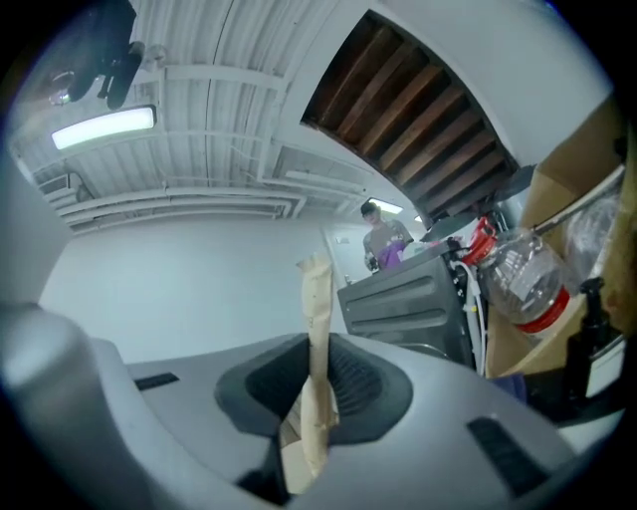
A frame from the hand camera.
The front-to-back separation from the point at column 183, row 285 back to the point at column 343, row 191 is 0.93 m.
Of the point at column 359, row 172 and the point at column 183, row 269, the one nearer the lens is the point at column 183, row 269.
The distance from the camera to the point at column 437, row 172 is 1.32 m.
From the viewpoint of this photo, the point at column 270, row 172 is 1.58 m away.
The camera depth at the point at column 350, row 192 is 2.28 m.
